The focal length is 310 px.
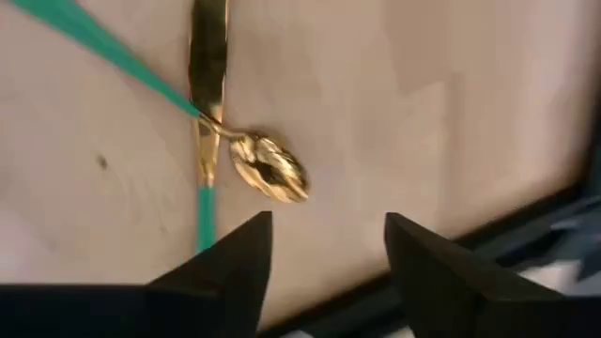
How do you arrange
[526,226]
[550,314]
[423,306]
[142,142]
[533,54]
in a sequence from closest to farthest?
[550,314] < [423,306] < [142,142] < [533,54] < [526,226]

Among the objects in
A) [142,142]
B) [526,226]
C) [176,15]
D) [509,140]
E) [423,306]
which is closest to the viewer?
[423,306]

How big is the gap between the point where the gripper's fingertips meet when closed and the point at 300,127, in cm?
8.5

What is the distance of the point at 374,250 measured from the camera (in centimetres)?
24.4

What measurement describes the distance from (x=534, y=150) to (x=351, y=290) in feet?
0.611

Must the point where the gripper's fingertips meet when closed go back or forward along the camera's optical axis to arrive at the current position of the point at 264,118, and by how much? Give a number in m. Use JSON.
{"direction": "forward", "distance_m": 0.064}

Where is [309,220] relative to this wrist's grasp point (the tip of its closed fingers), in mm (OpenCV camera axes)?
(-5, 16, 105)

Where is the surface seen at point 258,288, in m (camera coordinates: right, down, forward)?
(-0.012, 0.033, 0.084)

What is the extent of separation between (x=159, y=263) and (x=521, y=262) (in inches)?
12.30

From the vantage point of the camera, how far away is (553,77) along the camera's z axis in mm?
209

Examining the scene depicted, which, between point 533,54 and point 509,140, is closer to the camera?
point 533,54

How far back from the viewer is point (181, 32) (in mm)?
143

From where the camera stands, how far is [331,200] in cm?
21.1

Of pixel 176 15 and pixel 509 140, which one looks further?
pixel 509 140

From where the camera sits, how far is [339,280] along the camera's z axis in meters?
0.251

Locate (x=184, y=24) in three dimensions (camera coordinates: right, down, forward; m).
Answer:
(-0.056, -0.069, 0.142)

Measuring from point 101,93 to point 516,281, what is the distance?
0.580 ft

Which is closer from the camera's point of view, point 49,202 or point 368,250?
point 49,202

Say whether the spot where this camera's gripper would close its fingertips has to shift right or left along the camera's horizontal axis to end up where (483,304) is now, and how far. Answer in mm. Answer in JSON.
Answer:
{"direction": "right", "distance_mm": 25}

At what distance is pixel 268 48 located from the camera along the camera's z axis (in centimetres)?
15.7

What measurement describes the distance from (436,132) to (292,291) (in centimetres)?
16.3

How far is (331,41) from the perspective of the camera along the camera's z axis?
6.39 inches

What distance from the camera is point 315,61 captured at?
0.542ft

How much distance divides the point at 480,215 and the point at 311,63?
0.652ft

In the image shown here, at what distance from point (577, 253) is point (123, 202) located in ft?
1.322

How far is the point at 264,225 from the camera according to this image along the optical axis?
92 mm

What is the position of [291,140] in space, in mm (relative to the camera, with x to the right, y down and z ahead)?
(-6, -18, 183)
